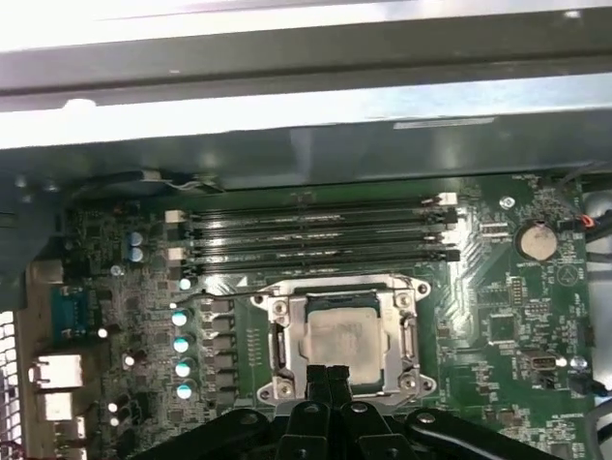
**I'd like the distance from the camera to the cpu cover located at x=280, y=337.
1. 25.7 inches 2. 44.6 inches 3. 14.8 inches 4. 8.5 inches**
4

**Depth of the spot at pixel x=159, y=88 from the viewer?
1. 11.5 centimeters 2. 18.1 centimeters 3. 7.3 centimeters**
3

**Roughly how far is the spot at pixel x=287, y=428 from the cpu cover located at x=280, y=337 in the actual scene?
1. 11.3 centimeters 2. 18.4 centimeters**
1

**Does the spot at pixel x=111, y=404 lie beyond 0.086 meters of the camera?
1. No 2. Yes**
2

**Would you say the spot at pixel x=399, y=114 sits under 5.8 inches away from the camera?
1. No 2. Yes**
2

